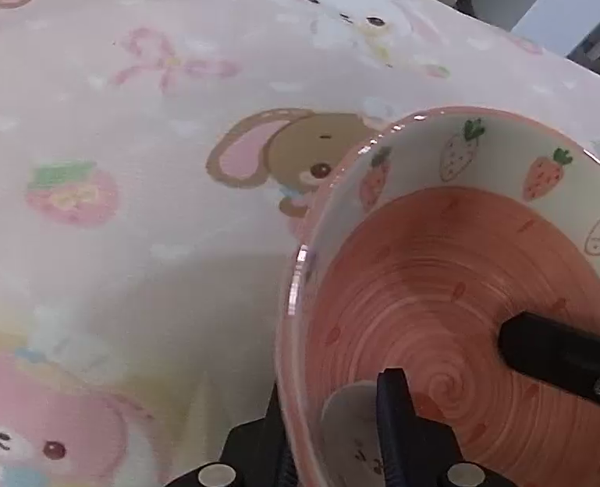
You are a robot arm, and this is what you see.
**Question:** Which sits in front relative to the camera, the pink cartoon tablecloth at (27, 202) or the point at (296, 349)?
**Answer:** The point at (296, 349).

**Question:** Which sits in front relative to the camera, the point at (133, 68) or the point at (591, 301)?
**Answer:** The point at (591, 301).

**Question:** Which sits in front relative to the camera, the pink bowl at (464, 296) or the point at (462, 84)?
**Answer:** The pink bowl at (464, 296).

